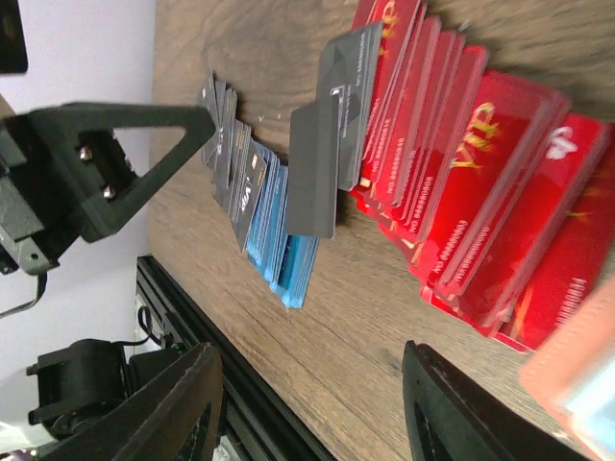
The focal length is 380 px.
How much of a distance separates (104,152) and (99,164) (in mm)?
13

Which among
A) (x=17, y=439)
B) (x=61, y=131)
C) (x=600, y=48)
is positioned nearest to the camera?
(x=600, y=48)

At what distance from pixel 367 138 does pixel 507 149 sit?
0.250 feet

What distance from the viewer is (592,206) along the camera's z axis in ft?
0.409

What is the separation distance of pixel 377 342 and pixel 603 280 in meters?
0.115

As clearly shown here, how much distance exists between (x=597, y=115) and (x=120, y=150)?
0.724 feet

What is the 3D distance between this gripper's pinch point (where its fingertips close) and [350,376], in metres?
0.148

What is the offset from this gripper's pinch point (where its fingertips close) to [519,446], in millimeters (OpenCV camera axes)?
(29, -4, -43)

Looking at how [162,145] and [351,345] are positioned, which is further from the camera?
[162,145]

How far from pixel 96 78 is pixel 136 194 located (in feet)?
1.659

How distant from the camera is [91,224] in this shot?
7.52 inches

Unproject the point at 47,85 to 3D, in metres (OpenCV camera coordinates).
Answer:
(-0.383, -0.214, 0.549)

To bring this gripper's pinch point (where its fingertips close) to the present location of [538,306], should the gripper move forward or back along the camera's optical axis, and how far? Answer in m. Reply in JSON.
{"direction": "forward", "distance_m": 0.045}

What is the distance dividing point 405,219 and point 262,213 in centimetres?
13.7

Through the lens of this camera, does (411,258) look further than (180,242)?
No

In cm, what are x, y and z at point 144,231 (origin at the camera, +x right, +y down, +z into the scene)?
(-29.6, 0.3, 68.6)

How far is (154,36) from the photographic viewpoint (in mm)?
617

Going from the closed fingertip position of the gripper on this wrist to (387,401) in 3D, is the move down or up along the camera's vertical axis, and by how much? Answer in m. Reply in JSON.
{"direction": "down", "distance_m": 0.061}

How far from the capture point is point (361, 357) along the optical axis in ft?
0.728

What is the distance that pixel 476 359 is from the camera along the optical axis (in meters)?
0.164

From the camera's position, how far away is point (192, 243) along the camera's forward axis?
44.8 cm

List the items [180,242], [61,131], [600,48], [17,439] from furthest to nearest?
[180,242], [17,439], [61,131], [600,48]

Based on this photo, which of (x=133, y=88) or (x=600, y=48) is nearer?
(x=600, y=48)

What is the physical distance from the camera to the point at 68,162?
0.178 meters

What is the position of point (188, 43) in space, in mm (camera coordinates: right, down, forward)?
(-139, -222, 443)

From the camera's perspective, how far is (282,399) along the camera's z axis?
29.4cm

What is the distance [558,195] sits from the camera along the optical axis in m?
0.127
